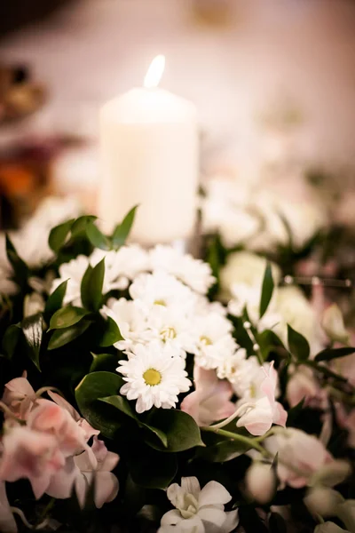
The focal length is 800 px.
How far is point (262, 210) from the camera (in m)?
0.750
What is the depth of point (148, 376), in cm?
46.2
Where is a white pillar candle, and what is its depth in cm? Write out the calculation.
Location: (150, 161)
Edge pixels: (153, 242), (155, 58)
Apparent size = √((155 - 153)² + (242 - 58)²) = 184 px
Real size ≈ 14.4 cm
Depth = focal length × real size / apparent size = 800 × 14.4 / 184 = 62.6 cm
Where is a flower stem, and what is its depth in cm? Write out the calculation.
Location: (239, 438)
Edge pixels: (201, 427), (271, 454)
Apparent size = √((271 - 201)² + (454 - 427)²) = 75 px
Real size ≈ 4.3 cm
Depth = focal length × real size / apparent size = 800 × 4.3 / 75 = 45.9 cm
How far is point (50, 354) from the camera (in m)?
0.513
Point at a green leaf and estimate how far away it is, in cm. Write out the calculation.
Location: (132, 415)
Edge pixels: (107, 396), (167, 441)
Apparent size = √((167 - 107)² + (441 - 396)²) = 75 px
Real size ≈ 4.3 cm
Depth = focal length × real size / apparent size = 800 × 4.3 / 75 = 45.9 cm
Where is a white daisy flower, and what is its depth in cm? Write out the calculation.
Location: (153, 377)
Edge pixels: (117, 369), (191, 384)
Apparent size = √((191 - 117)² + (384 - 369)²) = 76 px
Real size ≈ 4.3 cm
Depth = focal length × real size / apparent size = 800 × 4.3 / 76 = 45.3 cm
